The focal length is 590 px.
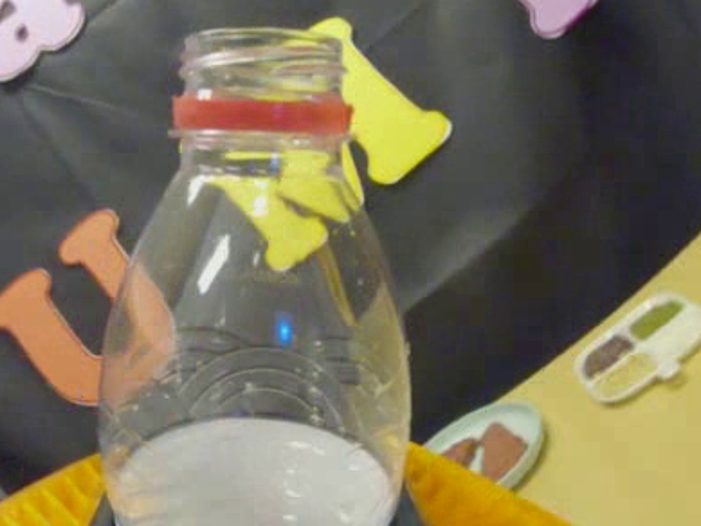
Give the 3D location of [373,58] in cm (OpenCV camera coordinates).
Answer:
(4.5, -35.3, 85.1)

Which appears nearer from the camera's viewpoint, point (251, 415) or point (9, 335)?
point (251, 415)

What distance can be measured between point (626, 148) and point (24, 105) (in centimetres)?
100.7

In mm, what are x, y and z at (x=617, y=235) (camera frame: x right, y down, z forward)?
(409, -40, 836)

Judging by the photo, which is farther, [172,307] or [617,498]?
[617,498]

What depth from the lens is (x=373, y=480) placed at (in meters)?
0.10

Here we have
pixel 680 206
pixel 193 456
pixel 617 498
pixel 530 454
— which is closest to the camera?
pixel 193 456

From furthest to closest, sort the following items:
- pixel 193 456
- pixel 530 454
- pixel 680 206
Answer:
1. pixel 680 206
2. pixel 530 454
3. pixel 193 456

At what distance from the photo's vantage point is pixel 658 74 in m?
0.83

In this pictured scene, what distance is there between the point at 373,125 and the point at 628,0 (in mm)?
517

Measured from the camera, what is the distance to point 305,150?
0.10 metres

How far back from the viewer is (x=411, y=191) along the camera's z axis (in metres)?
0.84

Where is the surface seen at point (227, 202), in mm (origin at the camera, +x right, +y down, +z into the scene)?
(-20, -11, 96)

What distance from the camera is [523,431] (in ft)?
2.11

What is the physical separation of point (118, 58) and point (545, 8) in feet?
2.34

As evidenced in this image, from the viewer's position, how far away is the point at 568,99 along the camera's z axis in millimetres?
832

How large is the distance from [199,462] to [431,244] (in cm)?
76.5

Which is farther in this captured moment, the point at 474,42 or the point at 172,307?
the point at 474,42

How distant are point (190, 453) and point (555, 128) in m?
0.85

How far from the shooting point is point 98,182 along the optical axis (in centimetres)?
87.6

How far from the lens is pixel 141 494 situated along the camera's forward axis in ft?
0.31

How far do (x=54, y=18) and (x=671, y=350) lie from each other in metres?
1.11

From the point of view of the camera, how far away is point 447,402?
0.84 meters
